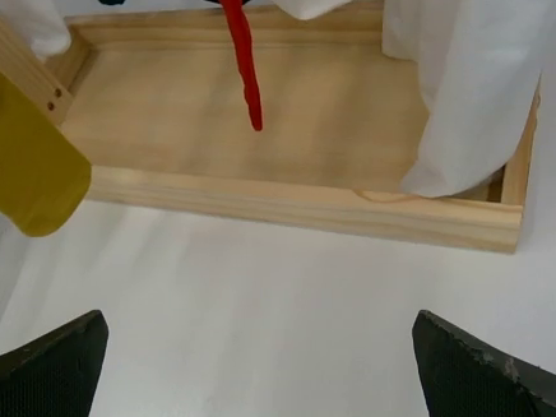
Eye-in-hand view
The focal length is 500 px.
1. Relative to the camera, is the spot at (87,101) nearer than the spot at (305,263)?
no
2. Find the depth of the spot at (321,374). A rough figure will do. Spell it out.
thirty-nine centimetres
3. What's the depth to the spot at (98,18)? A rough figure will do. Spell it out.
sixty-five centimetres
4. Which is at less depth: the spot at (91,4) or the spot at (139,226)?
the spot at (139,226)
